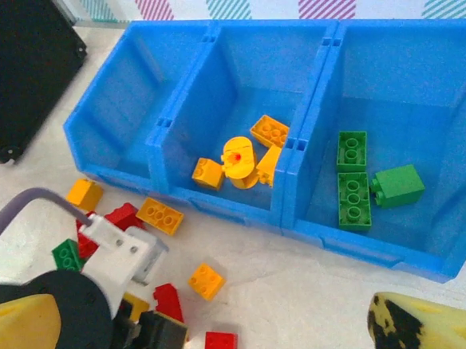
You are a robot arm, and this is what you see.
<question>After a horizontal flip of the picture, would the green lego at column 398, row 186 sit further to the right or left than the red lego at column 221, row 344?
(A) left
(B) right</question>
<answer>(A) left</answer>
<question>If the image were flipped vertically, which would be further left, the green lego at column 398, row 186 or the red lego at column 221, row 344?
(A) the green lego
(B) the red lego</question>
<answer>(B) the red lego</answer>
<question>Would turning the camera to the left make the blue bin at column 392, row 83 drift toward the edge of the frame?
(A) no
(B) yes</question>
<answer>(B) yes</answer>
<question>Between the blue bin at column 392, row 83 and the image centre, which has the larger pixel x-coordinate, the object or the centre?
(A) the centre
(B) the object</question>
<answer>(B) the object</answer>
